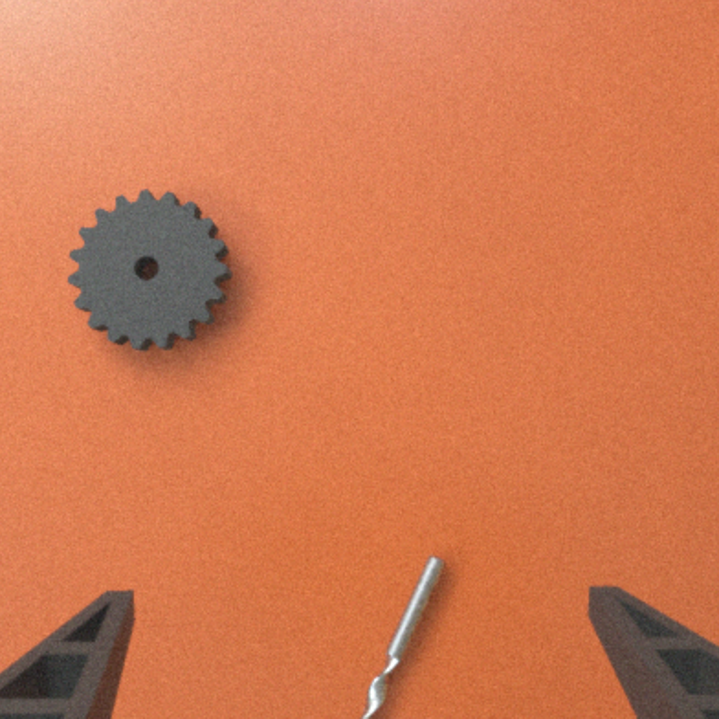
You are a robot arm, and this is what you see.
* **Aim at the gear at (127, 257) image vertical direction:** Up
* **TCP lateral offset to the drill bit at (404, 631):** 18 millimetres right
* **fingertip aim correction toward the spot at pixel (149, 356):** 52 millimetres left and 9 millimetres up
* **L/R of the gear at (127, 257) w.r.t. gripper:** Left
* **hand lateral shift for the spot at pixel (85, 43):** 74 millimetres left
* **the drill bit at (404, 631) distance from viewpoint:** 235 millimetres
